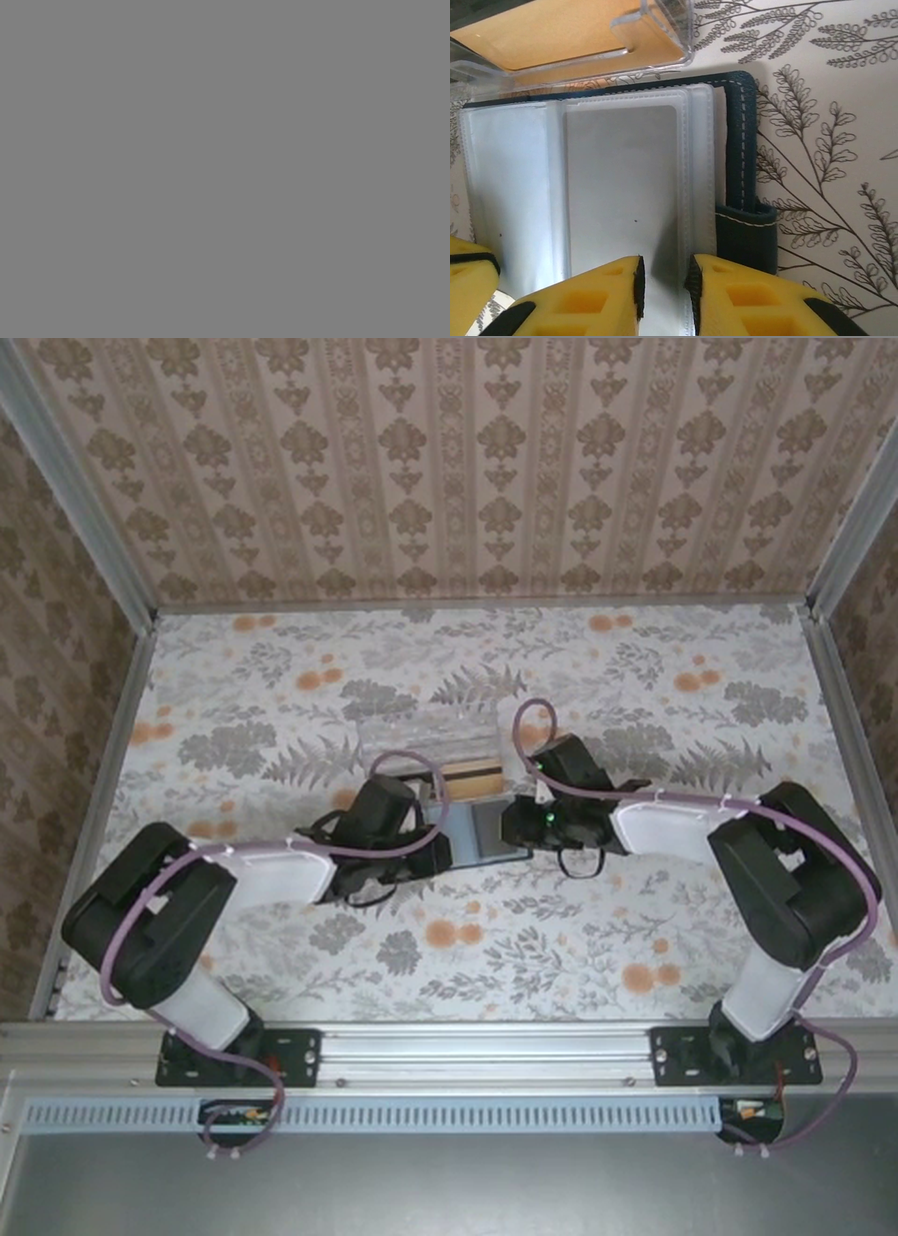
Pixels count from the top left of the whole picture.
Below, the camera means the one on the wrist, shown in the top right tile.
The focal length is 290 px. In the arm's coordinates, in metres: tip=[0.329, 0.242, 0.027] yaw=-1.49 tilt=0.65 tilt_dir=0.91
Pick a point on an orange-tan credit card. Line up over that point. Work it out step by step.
Orange-tan credit card: pixel (552, 33)
Where the gripper would land: (673, 264)
Gap right in the image ≈ -0.037 m
Gap up in the image ≈ 0.078 m
Image right, in the arm's axes = (cos(yaw), sin(yaw)) = (cos(-1.49), sin(-1.49)) = (0.081, -0.997)
Image up, in the arm's axes = (-sin(yaw), cos(yaw)) = (0.997, 0.081)
Move = gap right × image right + gap up × image up = -0.037 × (0.081, -0.997) + 0.078 × (0.997, 0.081) = (0.075, 0.043) m
New position = tip + move = (0.329, 0.242) + (0.075, 0.043) = (0.404, 0.285) m
Length of the move = √(0.075² + 0.043²) = 0.086 m
Already lined up (within 0.02 m)? 0.086 ≥ 0.02, so no
